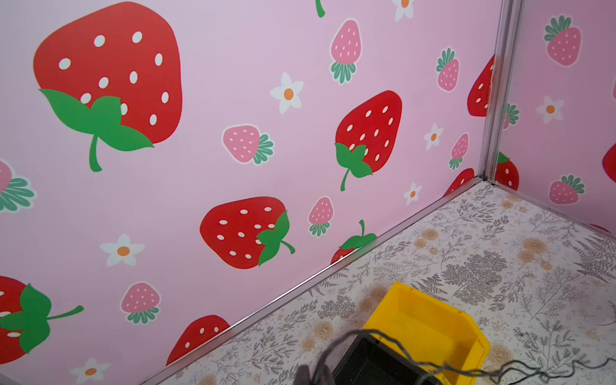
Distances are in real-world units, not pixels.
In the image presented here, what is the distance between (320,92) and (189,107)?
234 mm

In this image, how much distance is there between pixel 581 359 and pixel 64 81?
2.839ft

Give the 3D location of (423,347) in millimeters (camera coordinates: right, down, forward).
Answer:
(219, 276, 521)

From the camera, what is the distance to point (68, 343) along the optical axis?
1.715 ft

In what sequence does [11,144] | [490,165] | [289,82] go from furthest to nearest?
[490,165]
[289,82]
[11,144]

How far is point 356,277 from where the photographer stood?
0.684 m

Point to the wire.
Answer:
(494,375)

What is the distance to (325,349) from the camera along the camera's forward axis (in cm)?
56.8

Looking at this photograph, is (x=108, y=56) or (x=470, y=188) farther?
(x=470, y=188)

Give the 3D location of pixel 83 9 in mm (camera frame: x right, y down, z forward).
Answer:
(-275, -208, 377)

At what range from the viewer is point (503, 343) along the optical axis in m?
0.494

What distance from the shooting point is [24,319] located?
475mm

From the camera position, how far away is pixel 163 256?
1.785 ft

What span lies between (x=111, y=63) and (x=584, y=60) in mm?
846

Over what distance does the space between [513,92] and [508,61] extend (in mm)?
77

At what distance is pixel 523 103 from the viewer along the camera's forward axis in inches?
28.63

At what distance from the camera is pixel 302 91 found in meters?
0.543

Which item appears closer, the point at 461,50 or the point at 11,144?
the point at 11,144
